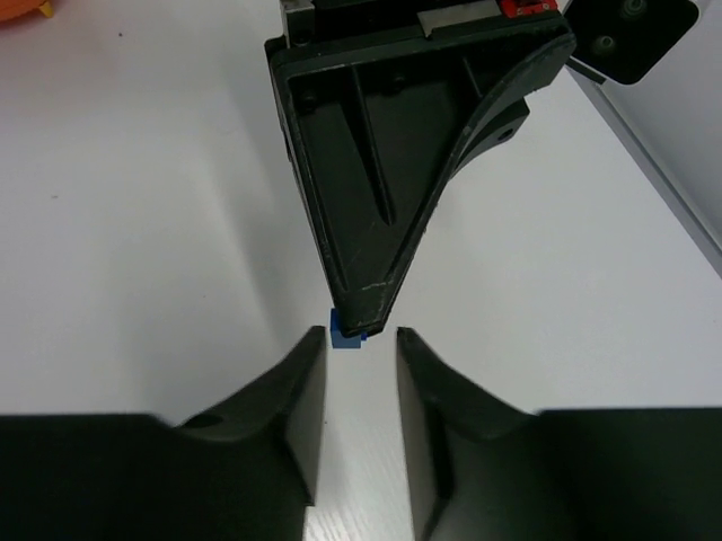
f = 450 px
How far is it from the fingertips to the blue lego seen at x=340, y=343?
Approx. 0.4 inches.
